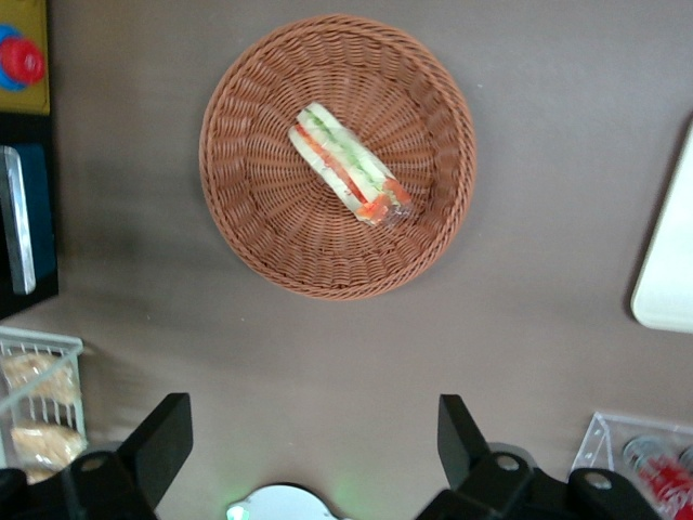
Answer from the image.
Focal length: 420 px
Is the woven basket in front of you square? No, it's round.
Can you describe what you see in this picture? A wrapped sandwich lies in a round wicker basket on a grey surface, with a white rack of packaged food at the left, bottles in a clear container at the right and black gripper fingers at the bottom.
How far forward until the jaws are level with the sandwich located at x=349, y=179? Around 0.245 m
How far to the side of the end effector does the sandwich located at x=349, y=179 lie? Right: 0.013 m
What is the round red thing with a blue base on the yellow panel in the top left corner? A push button
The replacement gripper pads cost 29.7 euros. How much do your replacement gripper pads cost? 29.7 euros
